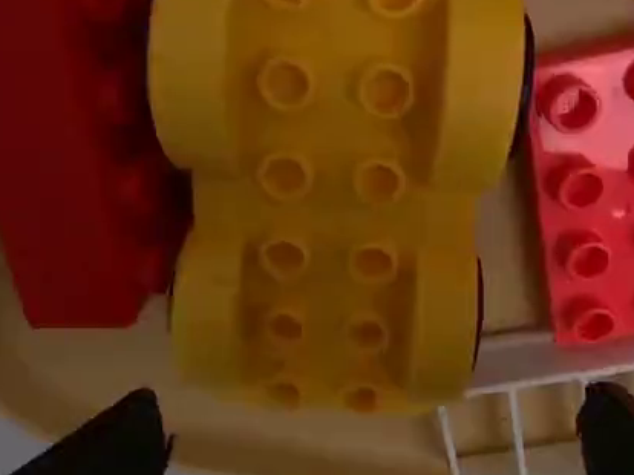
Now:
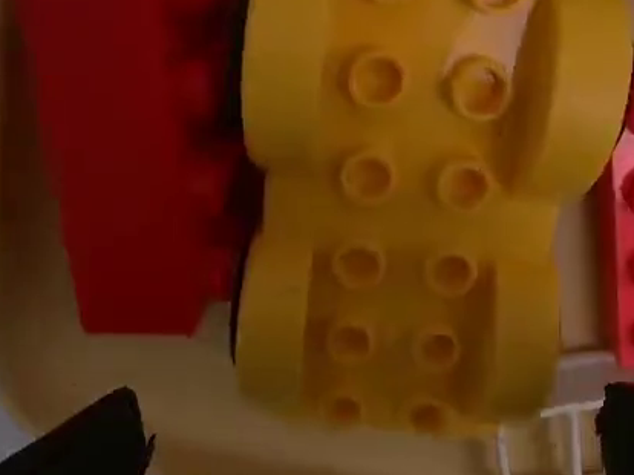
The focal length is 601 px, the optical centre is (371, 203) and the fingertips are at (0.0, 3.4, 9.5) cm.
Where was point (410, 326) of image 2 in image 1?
[339, 314]
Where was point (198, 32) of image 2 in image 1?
[111, 44]
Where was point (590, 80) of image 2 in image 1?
[482, 79]
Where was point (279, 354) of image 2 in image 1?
[216, 344]
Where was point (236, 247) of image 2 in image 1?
[171, 243]
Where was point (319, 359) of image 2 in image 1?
[254, 347]
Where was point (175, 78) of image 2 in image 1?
[90, 89]
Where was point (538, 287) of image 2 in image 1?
[455, 275]
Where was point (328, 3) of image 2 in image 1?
[230, 12]
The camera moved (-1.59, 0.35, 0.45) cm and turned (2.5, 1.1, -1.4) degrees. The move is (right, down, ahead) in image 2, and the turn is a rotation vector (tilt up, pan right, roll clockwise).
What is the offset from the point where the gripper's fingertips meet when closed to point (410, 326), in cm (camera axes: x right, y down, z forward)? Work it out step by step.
In image 1: (339, 314)
Lens distortion: small
With the camera's turn undone = (339, 314) rotated by (-2.5, -1.1, 1.4) degrees = (324, 341)
Disparity in x = 324 − 410 = -86 px
Pixels from centre = 324 − 371 = -47 px
Depth = (focal length × move right − pixels from centre × move ahead) ÷ disparity = (601 × (-1.59) − (-47) × 0.45) ÷ (-86) = (-955.59 − (-21.15)) ÷ (-86) = -934.44 ÷ (-86) = 10.9 cm
Right of the camera = (x − centre x) × depth ÷ focal length = (410 − 371) × 10.9 ÷ 601 = 0.7 cm
Down from the camera = (y − centre y) × depth ÷ focal length = (326 − 203) × 10.9 ÷ 601 = 2.2 cm
Offset = (right, down, depth) − fingertips = (0.7, 2.2, 10.9) − (0.0, 3.4, 9.5) = (0.7, -1.2, 1.4) cm
Between the fingers? no
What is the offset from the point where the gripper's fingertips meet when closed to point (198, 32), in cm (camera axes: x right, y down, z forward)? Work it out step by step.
In image 1: (111, 44)
Lens distortion: small
With the camera's turn undone = (111, 44) rotated by (-2.5, -1.1, 1.4) degrees = (104, 64)
Disparity in x = 104 − 198 = -94 px
Pixels from centre = 104 − 371 = -267 px
Depth = (focal length × move right − pixels from centre × move ahead) ÷ disparity = (601 × (-1.59) − (-267) × 0.45) ÷ (-94) = (-955.59 − (-120.15)) ÷ (-94) = -835.44 ÷ (-94) = 8.9 cm
Right of the camera = (x − centre x) × depth ÷ focal length = (198 − 371) × 8.9 ÷ 601 = -2.6 cm
Down from the camera = (y − centre y) × depth ÷ focal length = (32 − 203) × 8.9 ÷ 601 = -2.5 cm
Offset = (right, down, depth) − fingertips = (-2.6, -2.5, 8.9) − (0.0, 3.4, 9.5) = (-2.6, -5.9, -0.6) cm
Between the fingers? no
